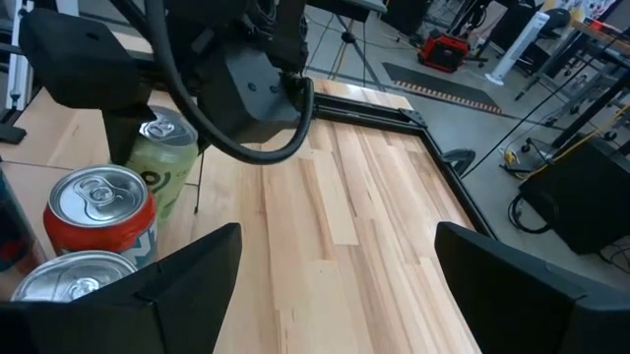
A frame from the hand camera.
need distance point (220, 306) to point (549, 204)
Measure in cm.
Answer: 269.9
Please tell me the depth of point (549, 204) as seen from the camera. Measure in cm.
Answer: 220.1
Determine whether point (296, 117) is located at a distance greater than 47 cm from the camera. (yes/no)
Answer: No.
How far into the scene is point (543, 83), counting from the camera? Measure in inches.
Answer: 173.6
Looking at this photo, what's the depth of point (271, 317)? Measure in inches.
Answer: 13.9
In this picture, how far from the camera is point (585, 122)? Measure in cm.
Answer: 282.0
